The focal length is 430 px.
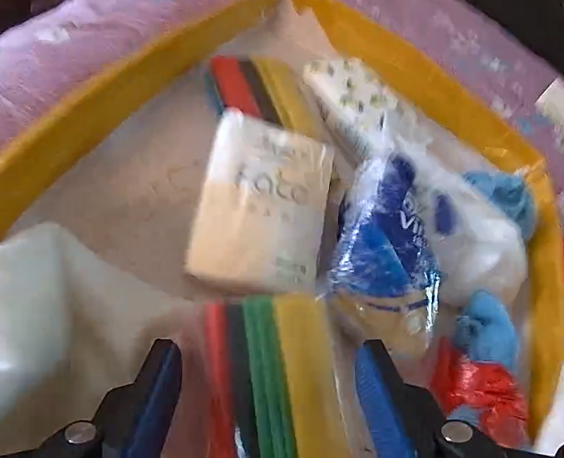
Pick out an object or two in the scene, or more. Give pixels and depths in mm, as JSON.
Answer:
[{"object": "blue-and-white bag", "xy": [386, 251], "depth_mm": 156}, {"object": "cream tissue pack", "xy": [261, 213], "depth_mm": 151}, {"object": "yellow tray", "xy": [106, 99], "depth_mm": 146}, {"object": "red crumpled bag", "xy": [479, 389], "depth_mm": 150}, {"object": "striped cloth pack", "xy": [278, 417], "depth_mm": 115}]

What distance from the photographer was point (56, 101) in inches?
6.50

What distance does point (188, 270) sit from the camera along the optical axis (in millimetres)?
142

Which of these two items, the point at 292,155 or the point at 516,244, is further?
the point at 516,244

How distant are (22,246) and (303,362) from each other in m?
0.089

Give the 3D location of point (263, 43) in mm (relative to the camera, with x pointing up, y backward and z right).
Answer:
(120, -257, -11)

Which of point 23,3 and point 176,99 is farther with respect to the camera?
point 23,3

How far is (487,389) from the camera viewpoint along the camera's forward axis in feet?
0.491

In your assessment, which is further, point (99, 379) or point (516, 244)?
point (516, 244)

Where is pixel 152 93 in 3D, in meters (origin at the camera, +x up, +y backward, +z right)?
(0.063, -0.182, -0.059)

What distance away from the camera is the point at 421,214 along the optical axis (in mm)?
187

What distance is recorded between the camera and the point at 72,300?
113mm

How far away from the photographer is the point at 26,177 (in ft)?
0.395

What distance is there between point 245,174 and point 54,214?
0.237ft

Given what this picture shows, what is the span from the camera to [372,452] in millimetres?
143

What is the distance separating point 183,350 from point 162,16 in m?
0.204

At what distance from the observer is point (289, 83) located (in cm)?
21.5

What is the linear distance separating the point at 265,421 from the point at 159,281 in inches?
2.53
